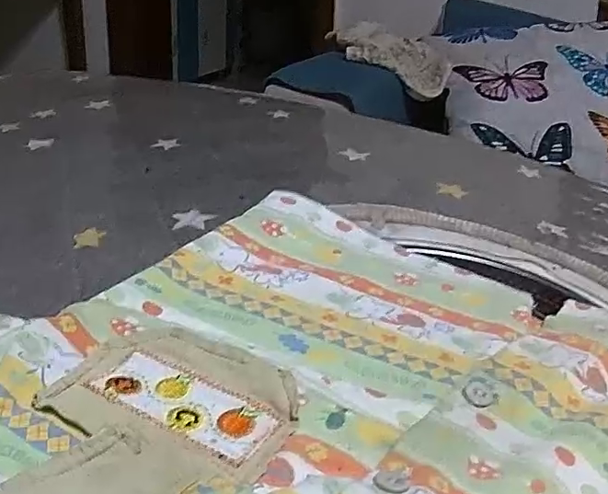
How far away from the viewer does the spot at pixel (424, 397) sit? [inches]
10.4 inches
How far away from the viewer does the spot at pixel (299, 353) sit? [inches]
11.2 inches
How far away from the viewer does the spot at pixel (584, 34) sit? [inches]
61.0 inches
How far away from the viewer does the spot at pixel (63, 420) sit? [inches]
8.7 inches
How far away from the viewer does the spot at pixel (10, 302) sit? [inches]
11.7 inches
